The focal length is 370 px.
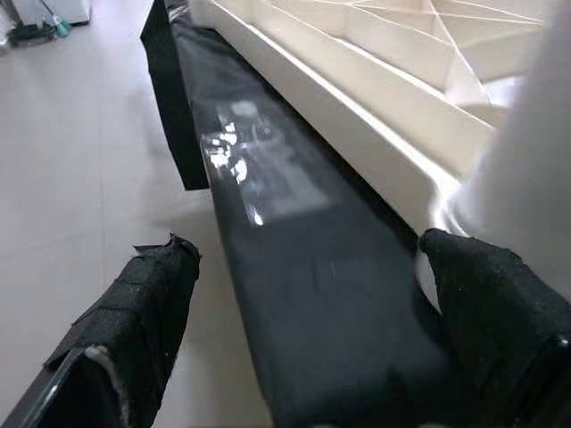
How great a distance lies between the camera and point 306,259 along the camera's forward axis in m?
0.19

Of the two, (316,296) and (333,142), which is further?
(333,142)

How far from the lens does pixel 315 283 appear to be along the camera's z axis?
17.6 cm

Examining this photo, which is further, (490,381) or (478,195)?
(478,195)

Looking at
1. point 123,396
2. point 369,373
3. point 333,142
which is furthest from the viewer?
point 333,142

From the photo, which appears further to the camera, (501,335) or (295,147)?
(295,147)

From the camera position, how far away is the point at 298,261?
187 millimetres

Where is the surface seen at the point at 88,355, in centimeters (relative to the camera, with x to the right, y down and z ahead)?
(-3.2, 2.2, 5.8)

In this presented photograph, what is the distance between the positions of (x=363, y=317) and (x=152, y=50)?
32.86 inches

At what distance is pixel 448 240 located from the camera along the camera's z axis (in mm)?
95

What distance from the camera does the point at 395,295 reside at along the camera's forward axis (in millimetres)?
167

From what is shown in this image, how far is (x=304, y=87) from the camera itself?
261 mm

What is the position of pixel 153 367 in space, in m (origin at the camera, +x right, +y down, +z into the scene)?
(-0.028, 0.031, 0.074)

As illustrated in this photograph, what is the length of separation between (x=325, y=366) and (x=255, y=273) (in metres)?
0.06

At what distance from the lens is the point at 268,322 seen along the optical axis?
165 mm

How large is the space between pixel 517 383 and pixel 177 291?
0.234ft

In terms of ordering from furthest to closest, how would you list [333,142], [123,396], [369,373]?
[333,142], [369,373], [123,396]

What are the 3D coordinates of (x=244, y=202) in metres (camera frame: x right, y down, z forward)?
(-0.027, -0.008, 0.224)

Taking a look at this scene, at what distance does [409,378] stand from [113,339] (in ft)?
0.39

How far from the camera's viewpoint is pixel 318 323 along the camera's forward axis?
0.528 feet

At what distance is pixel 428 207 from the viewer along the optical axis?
150 mm

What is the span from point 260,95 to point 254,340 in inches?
9.03
